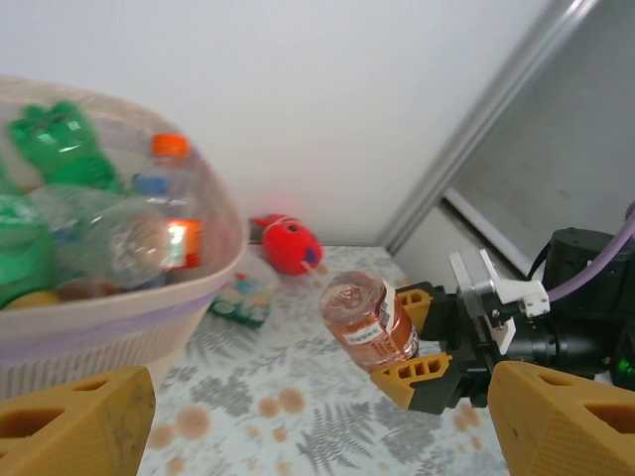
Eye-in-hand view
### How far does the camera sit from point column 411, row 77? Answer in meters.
0.756

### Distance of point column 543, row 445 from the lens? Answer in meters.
0.070

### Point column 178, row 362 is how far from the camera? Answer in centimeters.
53.1

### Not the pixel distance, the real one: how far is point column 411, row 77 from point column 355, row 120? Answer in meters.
0.135

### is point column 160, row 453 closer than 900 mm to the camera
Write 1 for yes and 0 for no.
1

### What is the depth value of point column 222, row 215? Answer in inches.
13.4

